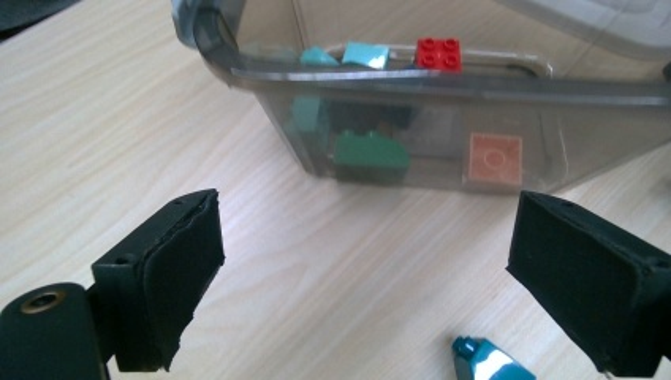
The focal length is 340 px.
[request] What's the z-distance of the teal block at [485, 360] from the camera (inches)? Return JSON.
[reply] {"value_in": 6.8}
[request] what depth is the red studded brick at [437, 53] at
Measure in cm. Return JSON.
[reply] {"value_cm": 26.2}
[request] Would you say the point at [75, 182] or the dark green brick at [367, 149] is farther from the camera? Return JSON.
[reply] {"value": "point at [75, 182]"}
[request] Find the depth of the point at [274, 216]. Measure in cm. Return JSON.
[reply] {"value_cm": 24.4}
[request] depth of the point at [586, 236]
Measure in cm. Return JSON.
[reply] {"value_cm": 7.1}
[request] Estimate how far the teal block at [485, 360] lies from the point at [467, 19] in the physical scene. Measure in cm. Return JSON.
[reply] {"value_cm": 27.5}
